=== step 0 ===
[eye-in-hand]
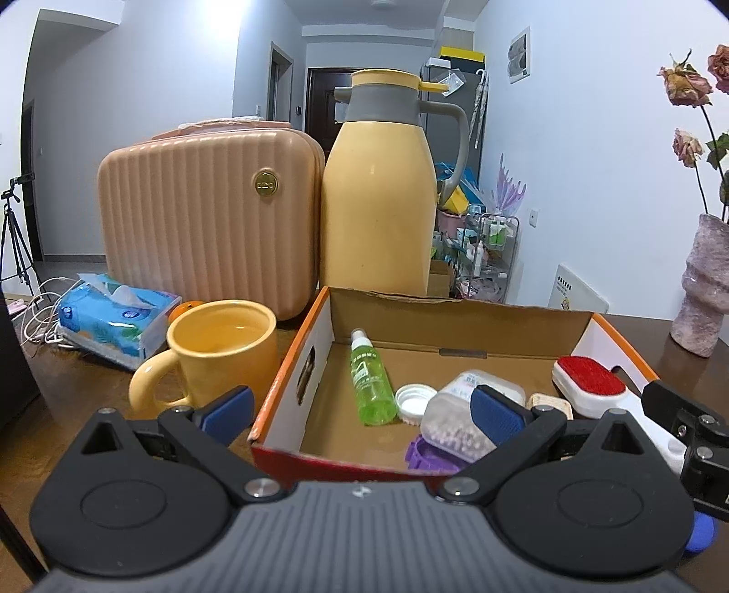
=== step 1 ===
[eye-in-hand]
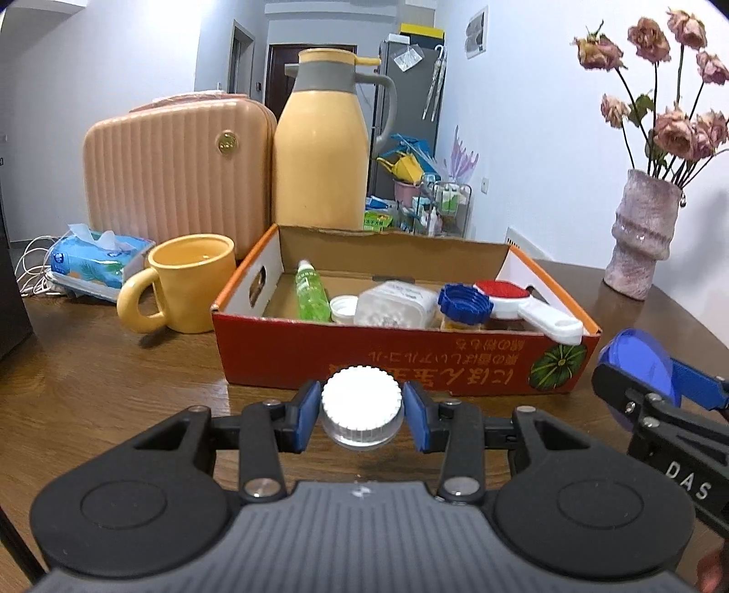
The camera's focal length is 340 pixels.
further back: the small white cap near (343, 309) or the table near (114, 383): small white cap
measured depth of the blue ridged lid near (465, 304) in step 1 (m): 0.318
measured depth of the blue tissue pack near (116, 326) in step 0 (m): 0.280
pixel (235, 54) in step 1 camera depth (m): 2.809
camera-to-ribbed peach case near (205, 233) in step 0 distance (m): 0.357
